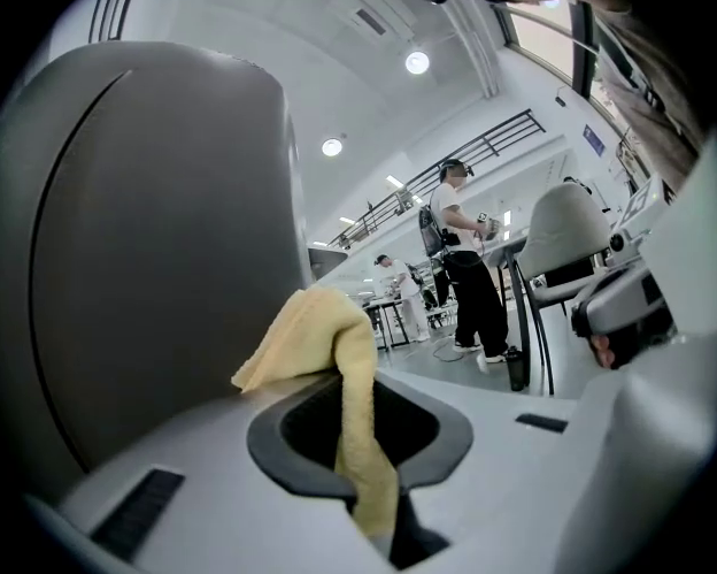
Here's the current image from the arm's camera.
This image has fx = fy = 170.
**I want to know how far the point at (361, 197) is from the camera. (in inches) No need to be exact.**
270 inches

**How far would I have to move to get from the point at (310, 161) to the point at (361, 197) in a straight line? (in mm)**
2634 millimetres

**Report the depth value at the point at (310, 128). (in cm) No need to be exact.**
378 centimetres

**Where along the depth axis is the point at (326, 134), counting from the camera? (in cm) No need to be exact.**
405 centimetres

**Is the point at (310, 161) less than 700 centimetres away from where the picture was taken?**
yes

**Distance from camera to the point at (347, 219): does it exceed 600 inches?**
no

